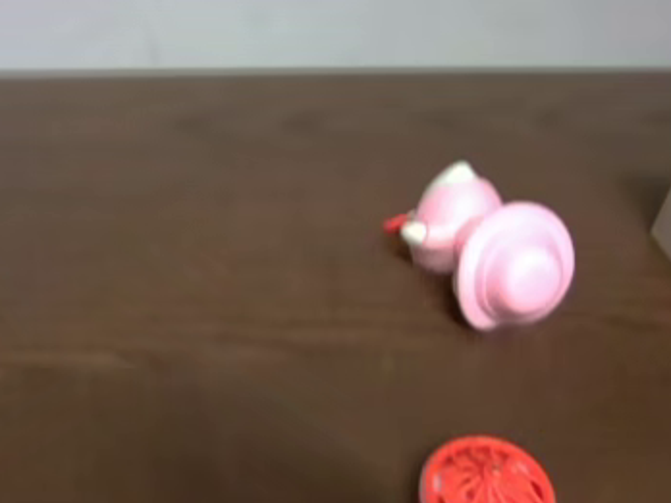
**Question:** The pink toy should sit in the middle of the final image. Trimming is not allowed, only adding canvas: which side, right or left?
**Answer:** Right

**Question:** Which is nearer to bumping into the bottom border of the picture: the orange disc or the pink toy?
**Answer:** The orange disc

